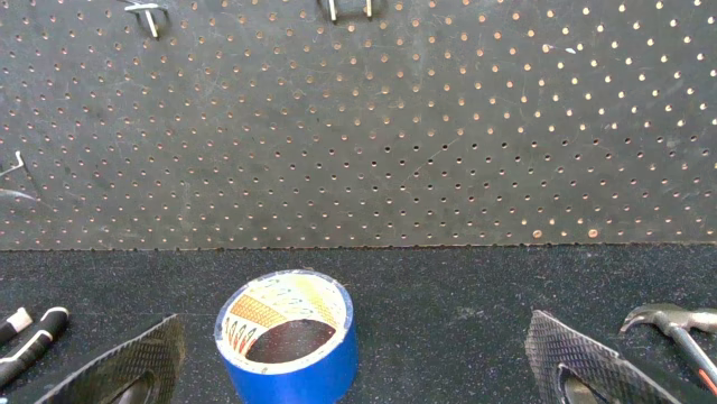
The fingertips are 154 millimeters off the table.
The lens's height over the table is 231 millimeters.
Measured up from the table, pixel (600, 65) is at 164 millimeters.
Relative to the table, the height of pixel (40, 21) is 229 millimeters.
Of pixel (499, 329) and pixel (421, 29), pixel (499, 329) is lower.
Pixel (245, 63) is 184 millimeters above the table.
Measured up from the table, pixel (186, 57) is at 192 millimeters.
